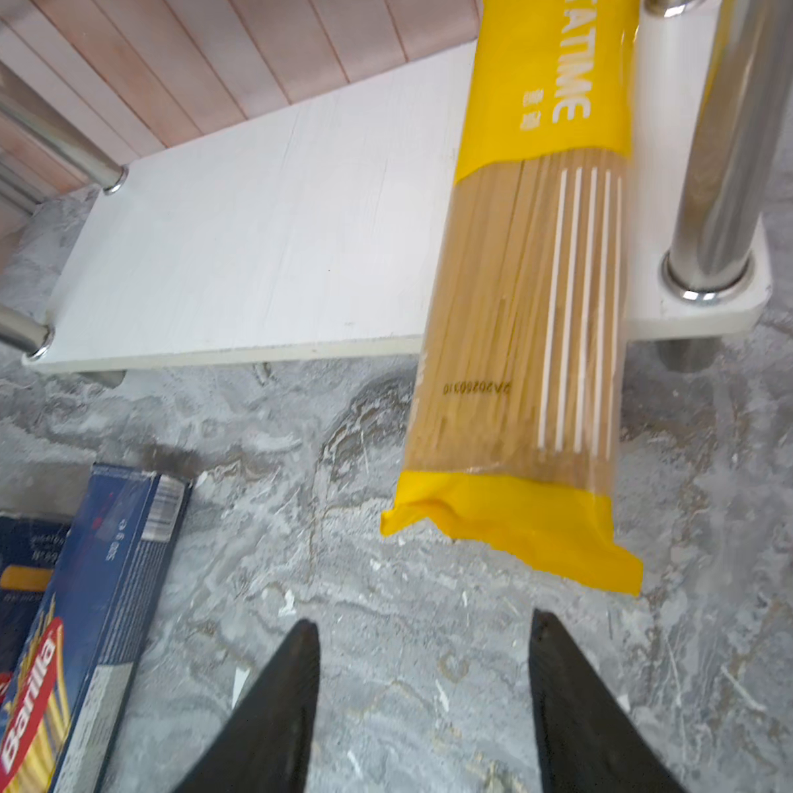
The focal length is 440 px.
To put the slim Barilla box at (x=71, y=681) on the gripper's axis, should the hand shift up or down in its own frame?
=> down
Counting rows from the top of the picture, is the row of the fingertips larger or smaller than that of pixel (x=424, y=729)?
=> smaller
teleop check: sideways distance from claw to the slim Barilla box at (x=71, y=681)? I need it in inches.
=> 8.2in to the left
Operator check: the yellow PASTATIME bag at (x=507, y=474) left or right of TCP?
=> right
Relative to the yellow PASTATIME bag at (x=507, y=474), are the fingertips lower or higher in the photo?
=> lower
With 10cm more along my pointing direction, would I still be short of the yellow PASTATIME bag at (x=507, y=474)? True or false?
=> false
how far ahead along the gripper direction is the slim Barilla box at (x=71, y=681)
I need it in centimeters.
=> 9.8cm
